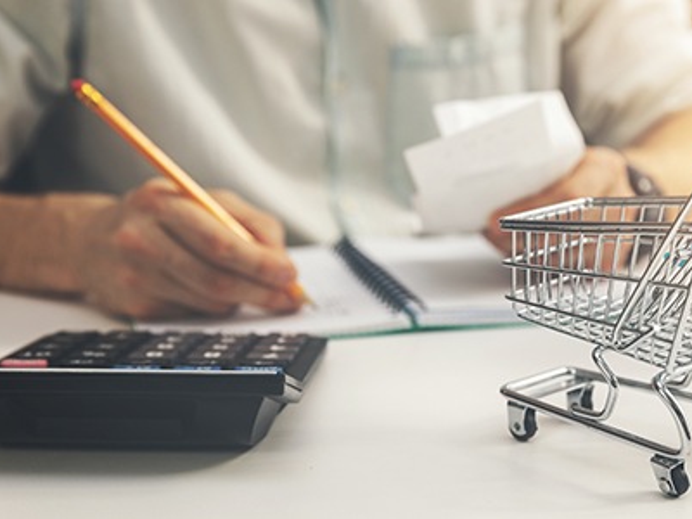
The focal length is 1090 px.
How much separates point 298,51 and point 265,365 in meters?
0.67

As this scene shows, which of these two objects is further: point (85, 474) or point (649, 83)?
point (649, 83)

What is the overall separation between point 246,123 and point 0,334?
1.47ft

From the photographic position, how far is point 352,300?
0.78 meters

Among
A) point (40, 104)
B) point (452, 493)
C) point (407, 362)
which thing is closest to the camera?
point (452, 493)

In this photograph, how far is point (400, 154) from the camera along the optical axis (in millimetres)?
1131

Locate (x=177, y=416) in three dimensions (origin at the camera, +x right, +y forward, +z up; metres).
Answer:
(-0.07, 0.48, -0.07)

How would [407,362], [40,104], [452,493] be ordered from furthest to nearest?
1. [40,104]
2. [407,362]
3. [452,493]

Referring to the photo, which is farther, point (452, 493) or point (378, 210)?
point (378, 210)

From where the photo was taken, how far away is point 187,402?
478mm

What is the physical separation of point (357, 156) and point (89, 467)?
0.72 meters

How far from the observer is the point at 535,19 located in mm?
1210

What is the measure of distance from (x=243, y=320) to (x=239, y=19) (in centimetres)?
44

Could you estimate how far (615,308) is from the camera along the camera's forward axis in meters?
0.48

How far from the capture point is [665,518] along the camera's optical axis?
41 centimetres

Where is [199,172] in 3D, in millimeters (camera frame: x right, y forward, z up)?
(-148, 1104, 88)

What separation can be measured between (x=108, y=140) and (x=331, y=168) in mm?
230

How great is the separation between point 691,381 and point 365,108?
2.15ft

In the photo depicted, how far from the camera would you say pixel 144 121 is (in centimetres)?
109

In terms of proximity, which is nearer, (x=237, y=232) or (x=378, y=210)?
(x=237, y=232)

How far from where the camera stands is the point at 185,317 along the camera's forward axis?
0.76 m

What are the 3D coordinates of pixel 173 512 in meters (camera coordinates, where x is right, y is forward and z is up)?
(-0.07, 0.43, -0.10)

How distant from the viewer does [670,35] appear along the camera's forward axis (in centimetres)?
116
